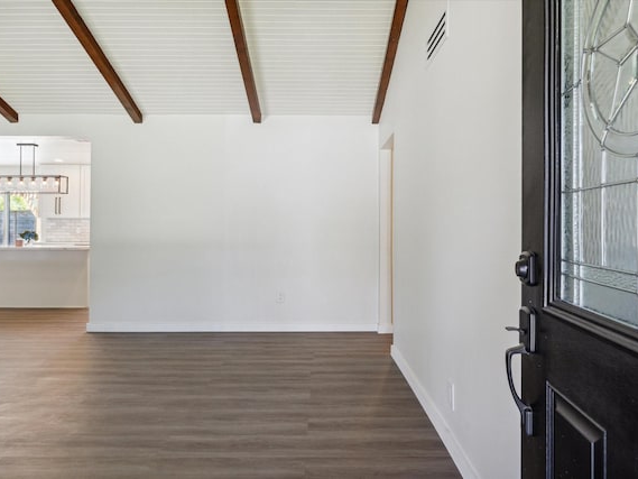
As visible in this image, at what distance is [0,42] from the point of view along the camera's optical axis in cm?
412

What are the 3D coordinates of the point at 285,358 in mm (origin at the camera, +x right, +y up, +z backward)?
(-314, -1115, -4043)

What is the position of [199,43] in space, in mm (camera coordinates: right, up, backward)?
(-1128, 1847, -4073)

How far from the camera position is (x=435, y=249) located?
8.59 ft

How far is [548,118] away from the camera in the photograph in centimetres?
88

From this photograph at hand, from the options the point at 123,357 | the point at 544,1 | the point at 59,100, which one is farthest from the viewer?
the point at 59,100

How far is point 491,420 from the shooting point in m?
1.74

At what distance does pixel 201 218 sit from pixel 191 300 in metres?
0.98

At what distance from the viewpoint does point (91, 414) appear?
9.27ft

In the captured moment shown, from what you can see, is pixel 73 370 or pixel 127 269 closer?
pixel 73 370

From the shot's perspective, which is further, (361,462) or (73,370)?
(73,370)

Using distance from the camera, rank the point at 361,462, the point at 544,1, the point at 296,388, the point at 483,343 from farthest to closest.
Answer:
1. the point at 296,388
2. the point at 361,462
3. the point at 483,343
4. the point at 544,1

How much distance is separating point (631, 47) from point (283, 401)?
9.32 ft

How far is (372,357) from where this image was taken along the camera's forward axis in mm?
4072

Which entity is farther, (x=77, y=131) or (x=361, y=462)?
(x=77, y=131)

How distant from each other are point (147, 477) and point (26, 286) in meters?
5.64

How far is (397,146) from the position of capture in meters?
3.91

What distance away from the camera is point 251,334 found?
5.00m

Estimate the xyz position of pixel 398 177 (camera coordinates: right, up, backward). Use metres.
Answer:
(0.72, 0.55, -3.85)

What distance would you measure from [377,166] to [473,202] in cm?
324

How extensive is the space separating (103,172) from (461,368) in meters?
4.66

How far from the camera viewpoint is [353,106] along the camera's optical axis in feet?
16.1

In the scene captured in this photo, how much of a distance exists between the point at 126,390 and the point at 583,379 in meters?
3.27
